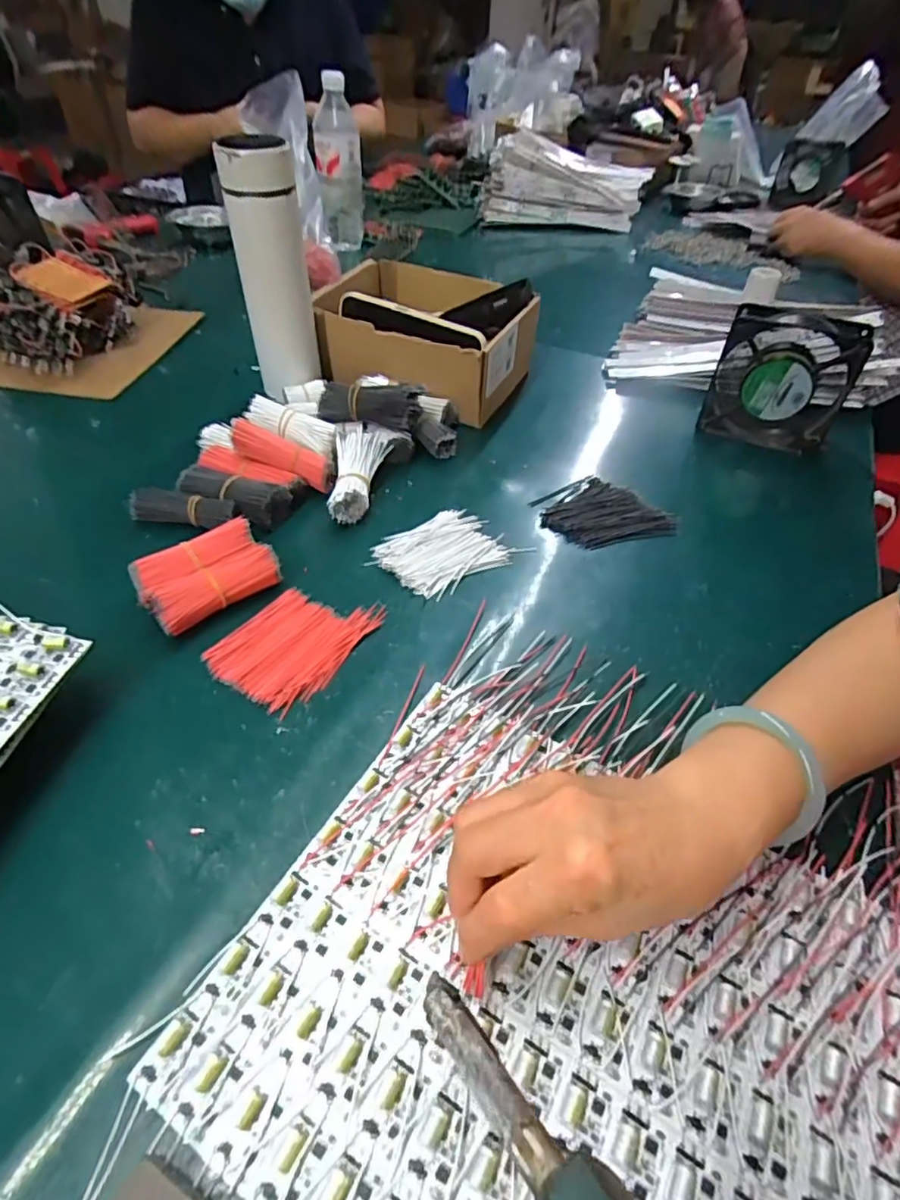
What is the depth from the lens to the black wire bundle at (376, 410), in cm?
54.6
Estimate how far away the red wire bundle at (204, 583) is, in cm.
42.5
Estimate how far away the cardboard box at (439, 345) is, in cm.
64.6
